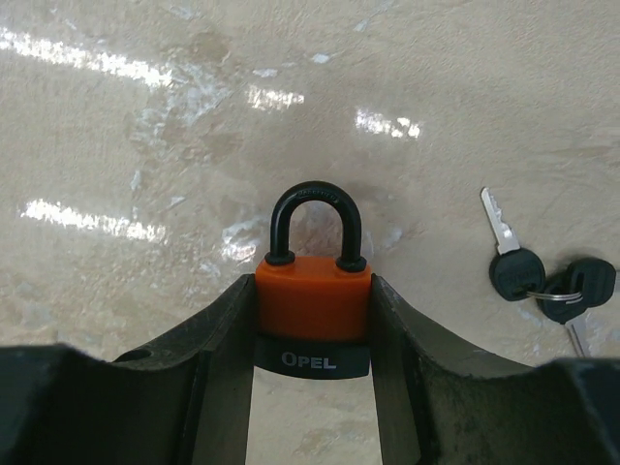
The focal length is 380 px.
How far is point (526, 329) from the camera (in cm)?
18.4
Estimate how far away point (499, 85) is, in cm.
15.2
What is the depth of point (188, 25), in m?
0.146
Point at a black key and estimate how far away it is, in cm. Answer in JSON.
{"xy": [591, 276], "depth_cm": 16.6}
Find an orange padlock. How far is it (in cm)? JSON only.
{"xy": [313, 297], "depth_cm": 13.2}
